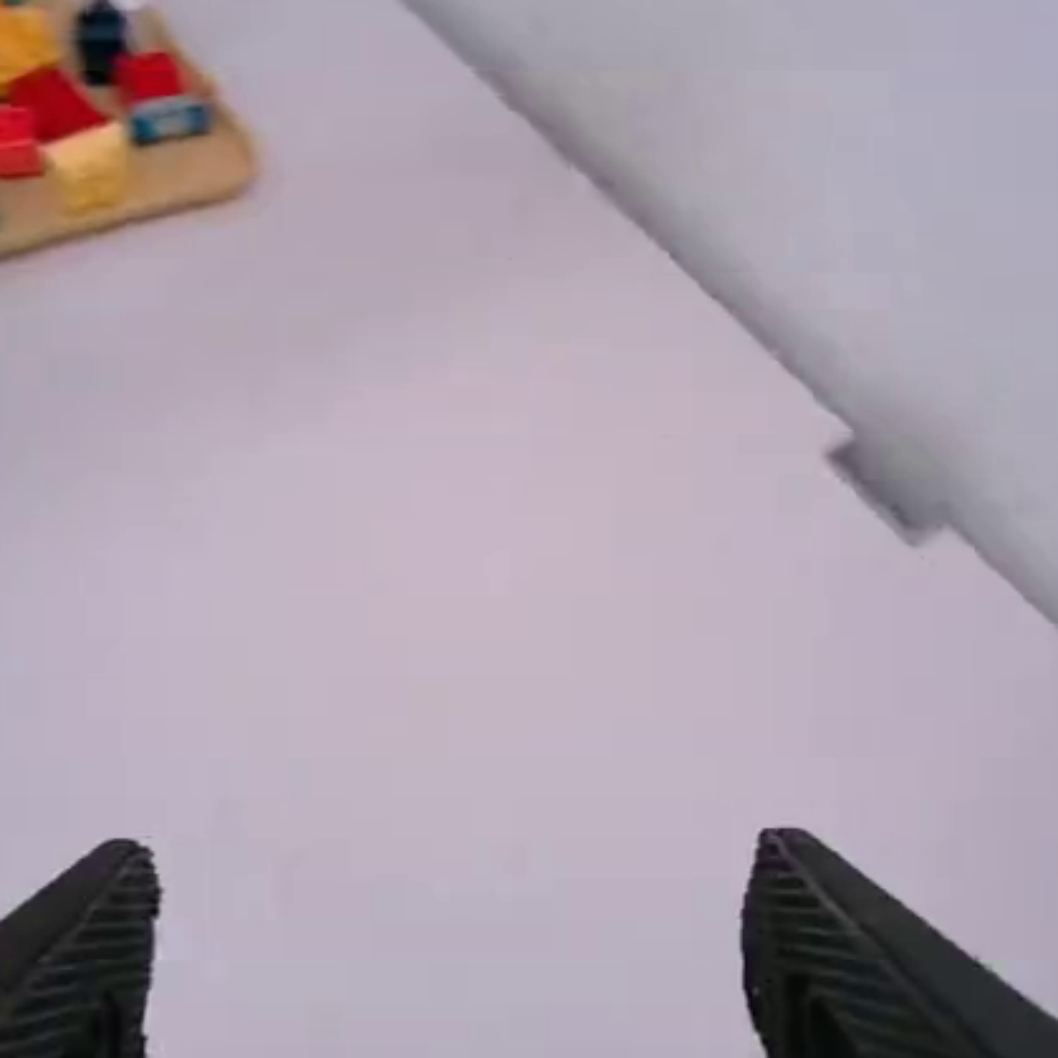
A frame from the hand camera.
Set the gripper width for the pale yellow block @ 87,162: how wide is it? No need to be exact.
4 centimetres
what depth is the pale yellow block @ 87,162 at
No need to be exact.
About 51 centimetres.
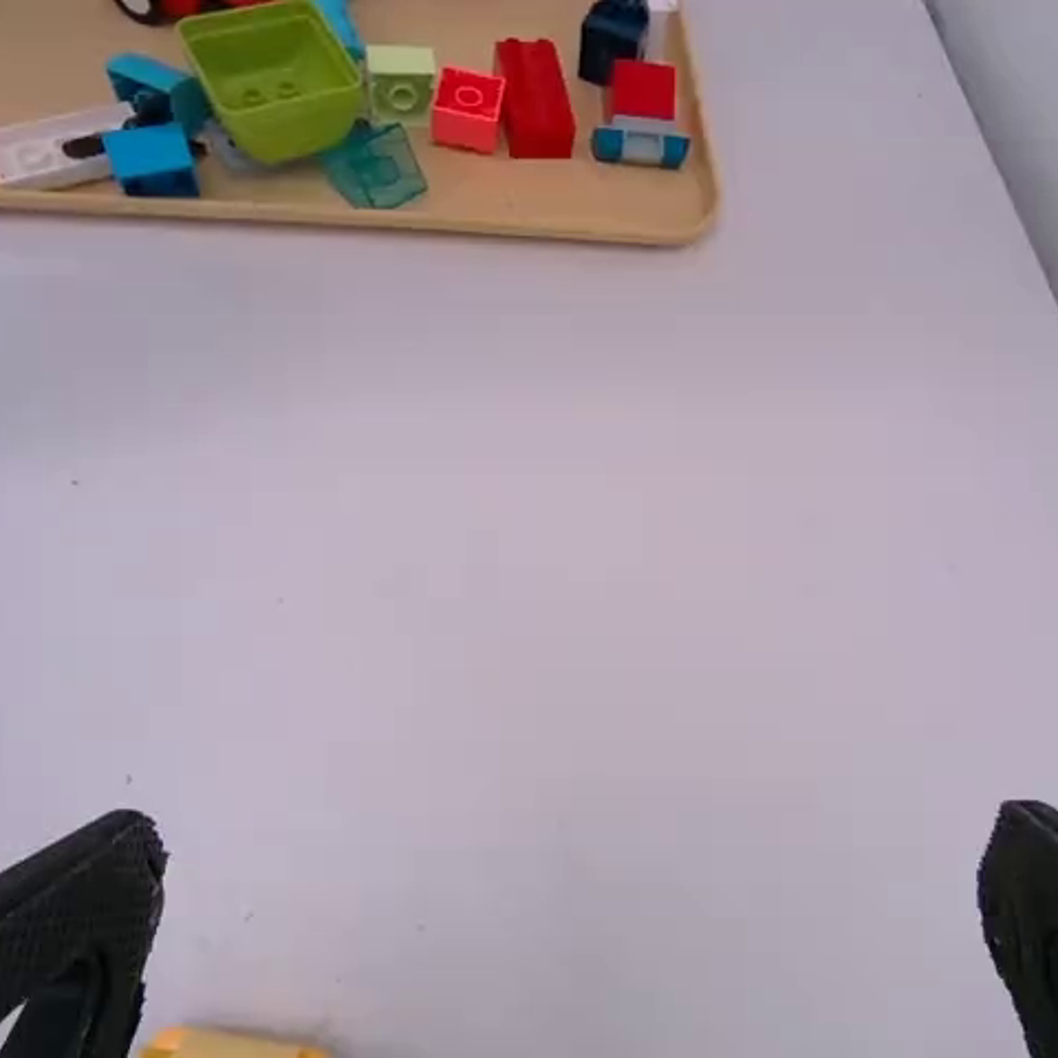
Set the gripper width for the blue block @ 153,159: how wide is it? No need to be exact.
3 centimetres
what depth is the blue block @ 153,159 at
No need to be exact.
About 36 centimetres.
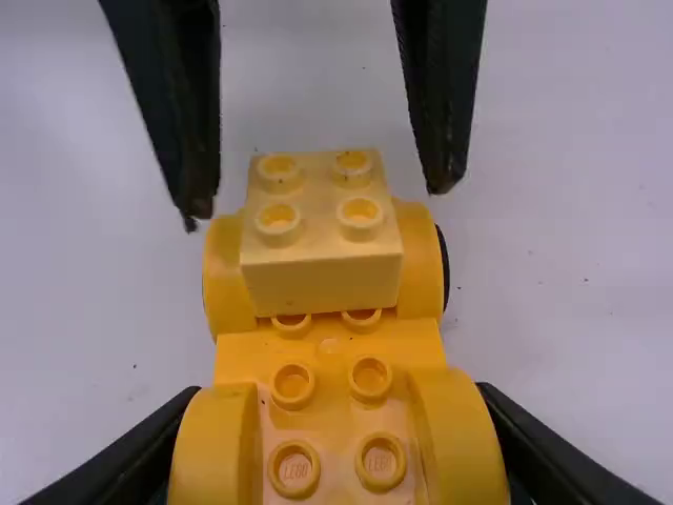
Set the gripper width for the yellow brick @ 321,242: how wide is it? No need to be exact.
3 centimetres
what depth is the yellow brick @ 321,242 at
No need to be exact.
About 8 centimetres.
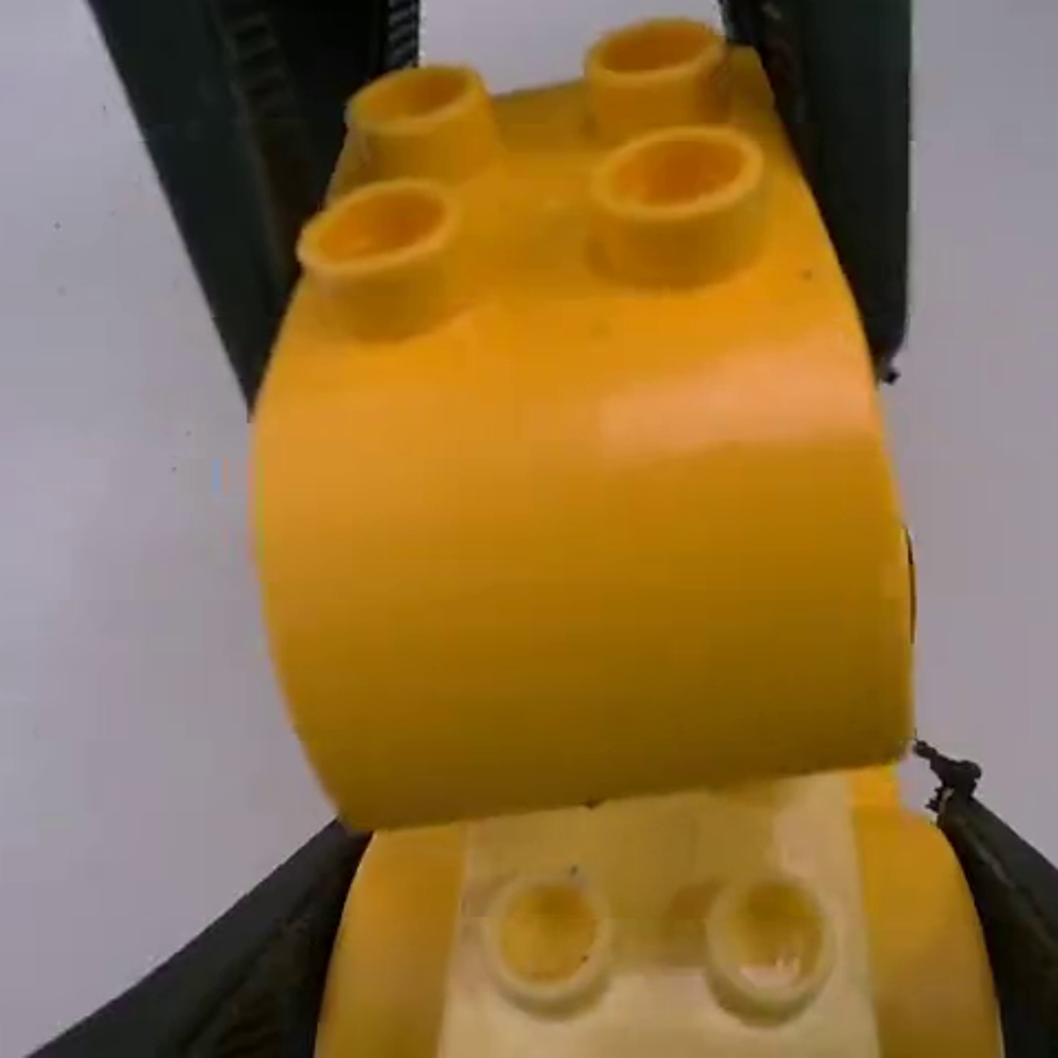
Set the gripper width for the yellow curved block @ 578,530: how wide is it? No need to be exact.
3 centimetres
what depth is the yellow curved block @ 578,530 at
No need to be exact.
About 4 centimetres.
